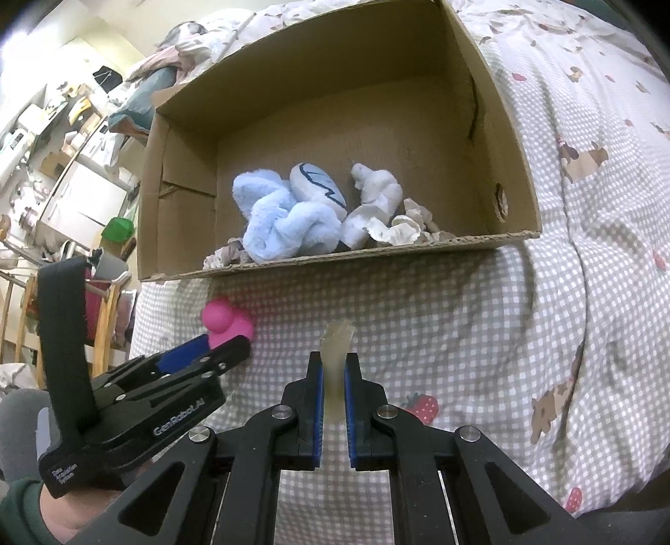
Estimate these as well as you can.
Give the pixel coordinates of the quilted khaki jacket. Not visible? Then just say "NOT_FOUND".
NOT_FOUND
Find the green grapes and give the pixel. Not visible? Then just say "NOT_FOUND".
NOT_FOUND
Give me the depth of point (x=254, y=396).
I'd say 19.3cm.
